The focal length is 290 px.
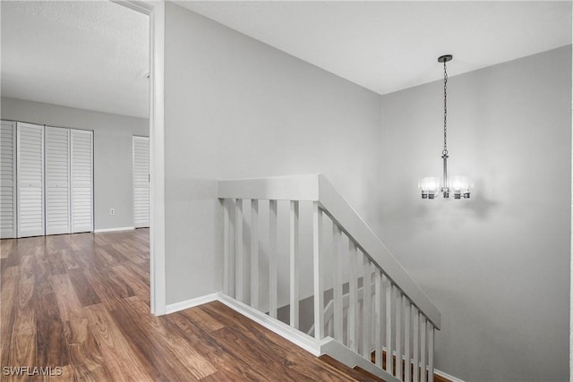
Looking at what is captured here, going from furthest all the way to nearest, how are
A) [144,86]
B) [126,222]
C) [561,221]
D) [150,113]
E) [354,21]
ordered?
[126,222] → [144,86] → [561,221] → [354,21] → [150,113]

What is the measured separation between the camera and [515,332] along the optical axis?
2.70m

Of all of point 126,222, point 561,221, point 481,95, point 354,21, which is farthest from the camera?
point 126,222

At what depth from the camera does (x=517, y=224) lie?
107 inches

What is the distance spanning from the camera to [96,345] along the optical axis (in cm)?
135

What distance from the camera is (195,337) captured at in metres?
1.46

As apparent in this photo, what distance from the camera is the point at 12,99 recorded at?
179 inches

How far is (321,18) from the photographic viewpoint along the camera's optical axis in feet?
6.70

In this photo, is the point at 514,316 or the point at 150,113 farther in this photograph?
the point at 514,316

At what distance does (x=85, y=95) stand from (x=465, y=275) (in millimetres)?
5625

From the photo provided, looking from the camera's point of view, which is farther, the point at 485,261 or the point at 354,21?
the point at 485,261

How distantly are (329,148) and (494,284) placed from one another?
2.10m

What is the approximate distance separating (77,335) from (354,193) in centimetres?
273

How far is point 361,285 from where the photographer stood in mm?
3184

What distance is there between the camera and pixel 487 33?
7.34ft

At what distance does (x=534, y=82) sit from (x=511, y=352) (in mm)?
2516

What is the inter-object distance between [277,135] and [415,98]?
1957 millimetres

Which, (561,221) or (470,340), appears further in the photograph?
(470,340)

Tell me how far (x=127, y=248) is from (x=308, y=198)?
3.33 metres

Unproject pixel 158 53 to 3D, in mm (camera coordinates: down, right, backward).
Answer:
(-839, -781, -1752)

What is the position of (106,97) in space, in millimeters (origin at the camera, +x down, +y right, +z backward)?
(-1460, -2787, -4473)

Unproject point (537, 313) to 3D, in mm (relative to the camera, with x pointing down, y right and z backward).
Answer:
(1101, 2254, -2586)

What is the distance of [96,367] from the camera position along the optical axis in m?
1.20
